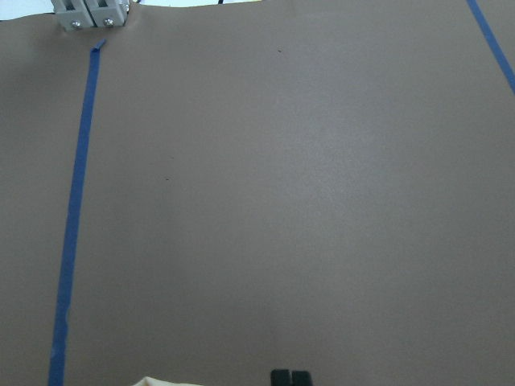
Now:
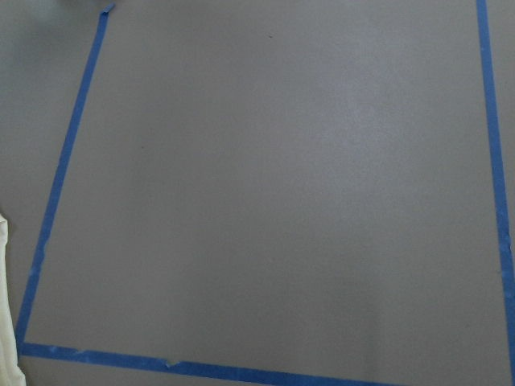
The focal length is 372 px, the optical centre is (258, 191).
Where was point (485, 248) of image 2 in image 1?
out of view
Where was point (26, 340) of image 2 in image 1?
out of view
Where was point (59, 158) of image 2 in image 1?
[68, 208]
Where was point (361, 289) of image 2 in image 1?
[460, 289]
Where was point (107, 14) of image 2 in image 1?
[98, 50]
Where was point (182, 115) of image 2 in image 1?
[205, 139]
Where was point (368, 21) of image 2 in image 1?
[373, 25]
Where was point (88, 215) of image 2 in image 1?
[116, 267]
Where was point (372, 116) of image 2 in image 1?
[408, 109]
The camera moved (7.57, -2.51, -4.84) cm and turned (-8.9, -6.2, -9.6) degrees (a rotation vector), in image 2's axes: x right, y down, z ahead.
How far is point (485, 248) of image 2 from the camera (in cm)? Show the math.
In image 1: out of view, so can't triangulate
Depth by eye ≈ 30.8 cm
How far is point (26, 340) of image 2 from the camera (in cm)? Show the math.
In image 1: out of view, so can't triangulate
Depth by eye ≈ 30.5 cm
